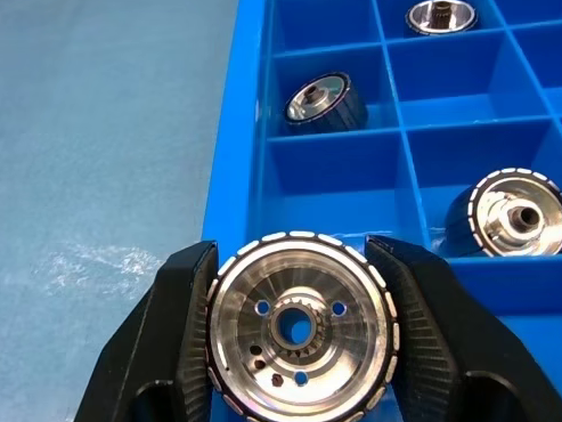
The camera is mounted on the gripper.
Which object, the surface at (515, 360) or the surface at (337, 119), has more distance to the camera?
The surface at (337, 119).
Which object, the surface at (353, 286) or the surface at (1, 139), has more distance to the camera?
The surface at (1, 139).
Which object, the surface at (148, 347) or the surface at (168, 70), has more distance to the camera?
The surface at (168, 70).
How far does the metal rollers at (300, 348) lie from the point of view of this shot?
Approx. 8.7 cm.
